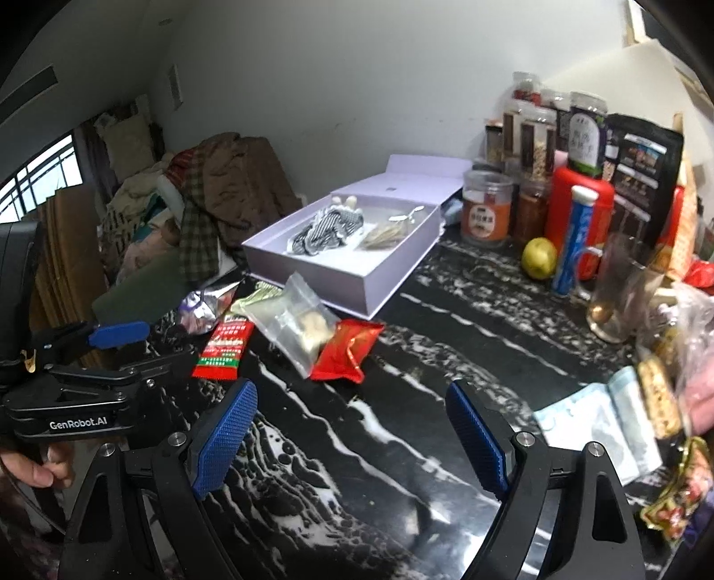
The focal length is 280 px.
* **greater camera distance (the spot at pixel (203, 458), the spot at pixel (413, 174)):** spot at pixel (413, 174)
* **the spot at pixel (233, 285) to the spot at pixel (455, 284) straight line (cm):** 28.5
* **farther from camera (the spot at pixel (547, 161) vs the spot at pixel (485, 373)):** spot at pixel (547, 161)
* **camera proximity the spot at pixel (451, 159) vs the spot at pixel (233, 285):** spot at pixel (233, 285)
